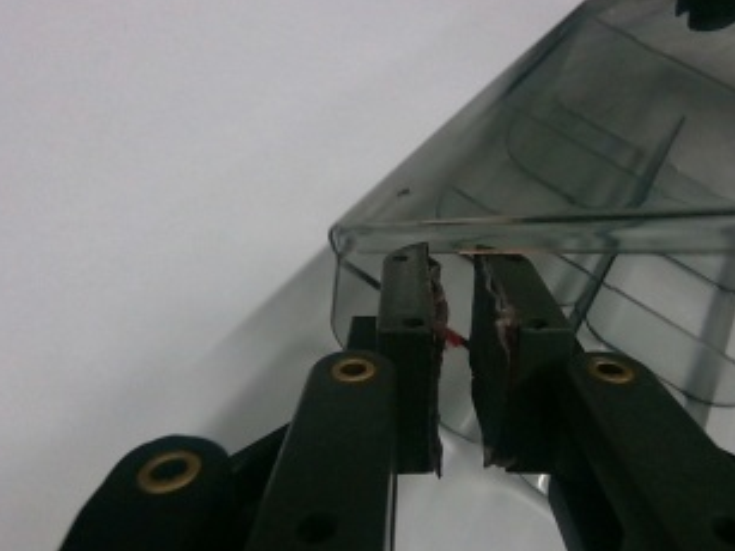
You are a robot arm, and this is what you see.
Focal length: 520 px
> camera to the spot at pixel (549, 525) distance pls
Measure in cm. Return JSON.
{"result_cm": 14.1}
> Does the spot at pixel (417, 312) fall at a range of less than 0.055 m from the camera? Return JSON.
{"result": false}
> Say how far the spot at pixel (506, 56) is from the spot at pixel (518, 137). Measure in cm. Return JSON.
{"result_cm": 7.1}
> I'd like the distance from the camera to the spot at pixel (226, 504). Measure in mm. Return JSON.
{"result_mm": 62}
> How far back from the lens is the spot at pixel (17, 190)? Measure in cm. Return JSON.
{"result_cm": 18.5}
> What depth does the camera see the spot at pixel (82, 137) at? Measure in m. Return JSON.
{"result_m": 0.202}
